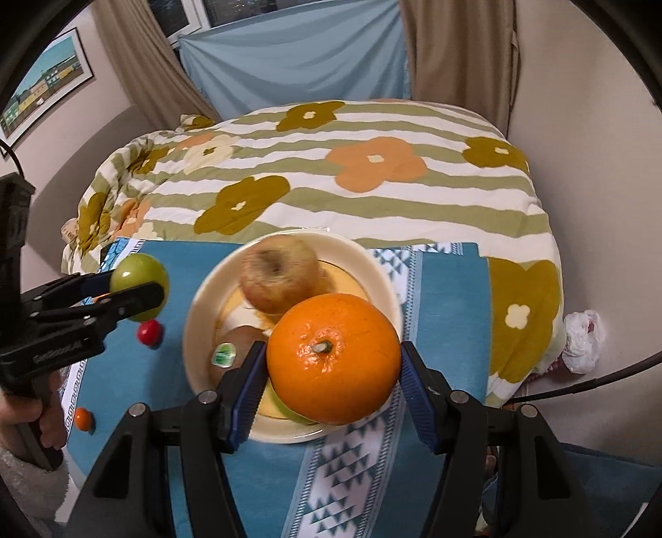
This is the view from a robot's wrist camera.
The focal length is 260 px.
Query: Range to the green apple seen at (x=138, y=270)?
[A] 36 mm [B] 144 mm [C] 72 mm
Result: B
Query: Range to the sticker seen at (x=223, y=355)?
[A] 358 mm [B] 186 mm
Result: B
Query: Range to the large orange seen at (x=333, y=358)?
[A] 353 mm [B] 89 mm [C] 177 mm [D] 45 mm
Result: B
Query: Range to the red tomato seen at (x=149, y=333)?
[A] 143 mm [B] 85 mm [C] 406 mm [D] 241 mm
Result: D
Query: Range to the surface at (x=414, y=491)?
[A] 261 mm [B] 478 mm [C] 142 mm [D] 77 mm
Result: C
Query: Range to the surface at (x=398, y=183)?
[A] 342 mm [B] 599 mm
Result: B
